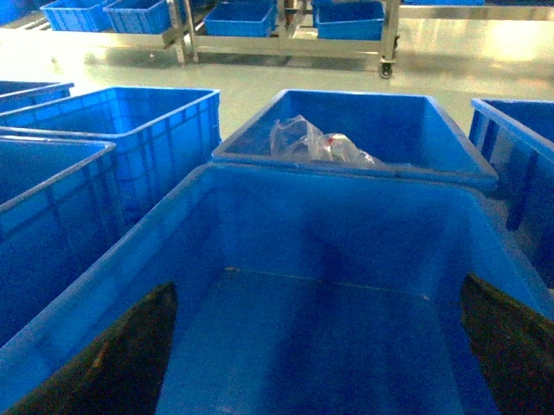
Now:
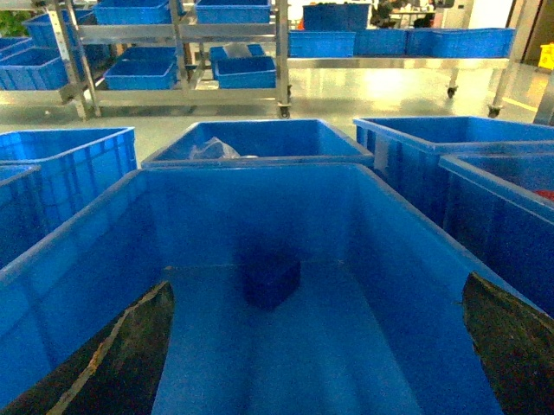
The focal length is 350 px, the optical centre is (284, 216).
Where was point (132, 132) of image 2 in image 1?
[217, 96]
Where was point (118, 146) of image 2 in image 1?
[200, 113]
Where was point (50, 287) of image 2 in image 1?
[80, 340]
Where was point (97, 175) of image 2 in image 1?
[176, 146]
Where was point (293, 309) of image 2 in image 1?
[359, 357]
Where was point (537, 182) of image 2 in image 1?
out of view
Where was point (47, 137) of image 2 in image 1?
[138, 94]
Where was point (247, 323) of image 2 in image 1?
[302, 365]
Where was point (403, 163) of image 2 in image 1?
[534, 178]
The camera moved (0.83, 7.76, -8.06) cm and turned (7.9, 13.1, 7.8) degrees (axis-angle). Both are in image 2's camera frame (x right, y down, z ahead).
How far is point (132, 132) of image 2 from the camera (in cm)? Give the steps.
Match in image 1: (217, 96)
Lens distortion: small
Without the rotation = (217, 96) rotated by (-7.9, -13.1, -7.8) degrees = (119, 157)
Disparity in y = 157 - 132 = 25 px
Pixels from centre = 157 - 216 = -59 px
Depth = (focal length × move down - pixels from centre × move ahead) / disparity = (350 × 7.76 - (-59) × (-8.06)) / 25 = (2716 - 475.54) / 25 = 2240.46 / 25 = 89.6 cm
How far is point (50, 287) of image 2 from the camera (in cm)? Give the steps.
Match in image 1: (80, 340)
Lens distortion: small
Without the rotation = (80, 340) rotated by (-7.9, -13.1, -7.8) degrees = (-39, 469)
Disparity in y = 469 - 287 = 182 px
Pixels from centre = 469 - 216 = 253 px
Depth = (focal length × move down - pixels from centre × move ahead) / disparity = (350 × 7.76 - 253 × (-8.06)) / 182 = (2716 - (-2039.18)) / 182 = 4755.18 / 182 = 26.1 cm
